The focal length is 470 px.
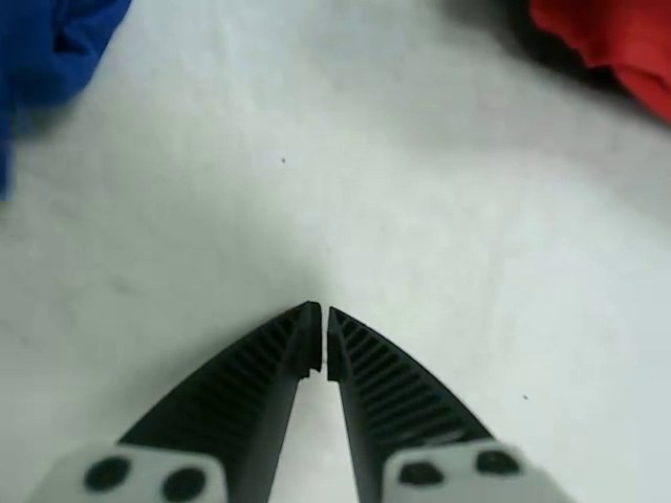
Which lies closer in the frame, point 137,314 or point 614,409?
point 137,314

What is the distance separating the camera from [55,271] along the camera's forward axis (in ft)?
0.380

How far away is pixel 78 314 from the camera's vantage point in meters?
0.117

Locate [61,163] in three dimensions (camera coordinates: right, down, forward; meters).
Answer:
(-0.069, -0.021, 0.115)

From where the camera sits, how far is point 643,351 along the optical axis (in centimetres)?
14.2

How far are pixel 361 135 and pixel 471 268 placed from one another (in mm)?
48

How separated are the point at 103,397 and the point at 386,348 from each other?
0.238 feet

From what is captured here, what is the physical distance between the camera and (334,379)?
4.56 inches

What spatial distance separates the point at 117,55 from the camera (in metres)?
0.115

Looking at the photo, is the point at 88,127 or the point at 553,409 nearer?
the point at 88,127

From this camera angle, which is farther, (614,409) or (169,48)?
(614,409)

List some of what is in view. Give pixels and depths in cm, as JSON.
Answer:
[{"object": "red shirt", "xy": [619, 43], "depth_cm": 9.1}]

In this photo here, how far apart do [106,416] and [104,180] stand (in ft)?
0.194

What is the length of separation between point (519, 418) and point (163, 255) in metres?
0.109

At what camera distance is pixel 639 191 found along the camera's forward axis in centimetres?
13.8

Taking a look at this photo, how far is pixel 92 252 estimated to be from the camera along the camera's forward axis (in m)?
0.117

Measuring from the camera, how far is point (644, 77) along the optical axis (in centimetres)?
9.9

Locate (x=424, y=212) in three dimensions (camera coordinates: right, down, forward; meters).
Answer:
(0.021, -0.011, 0.129)
